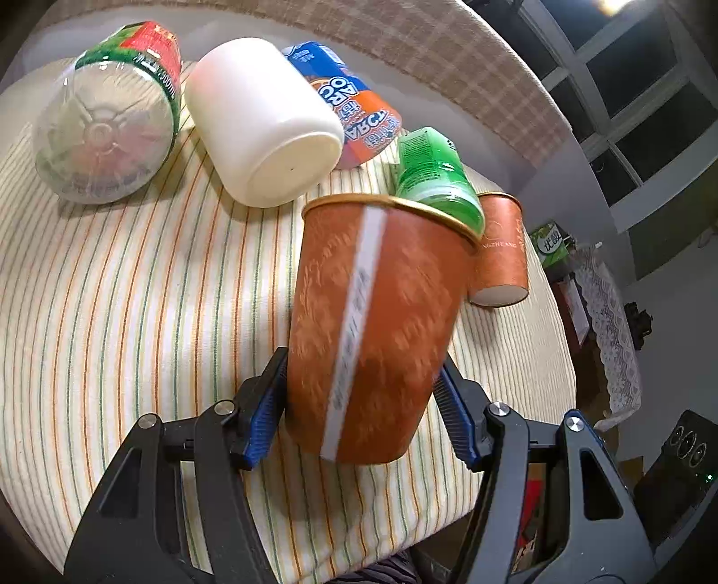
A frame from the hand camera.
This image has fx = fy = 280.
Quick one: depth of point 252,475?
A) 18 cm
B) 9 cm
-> B)
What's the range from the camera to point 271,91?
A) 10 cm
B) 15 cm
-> A)
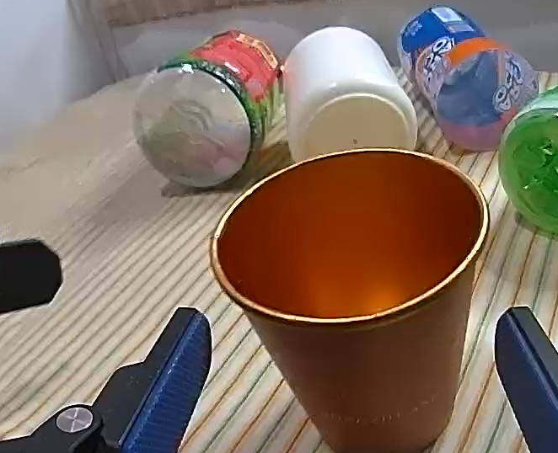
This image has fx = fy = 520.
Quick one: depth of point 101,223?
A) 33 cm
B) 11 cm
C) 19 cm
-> A)
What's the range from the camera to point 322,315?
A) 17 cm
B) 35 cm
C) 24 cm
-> A)
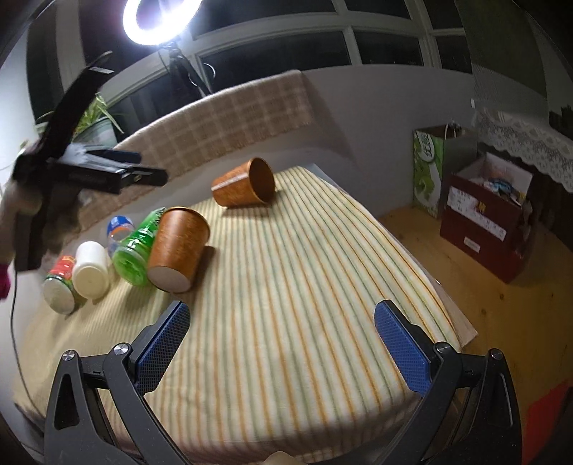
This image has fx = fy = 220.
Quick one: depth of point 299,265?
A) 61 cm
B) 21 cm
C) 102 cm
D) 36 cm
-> B)
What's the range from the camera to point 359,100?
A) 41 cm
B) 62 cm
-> A)
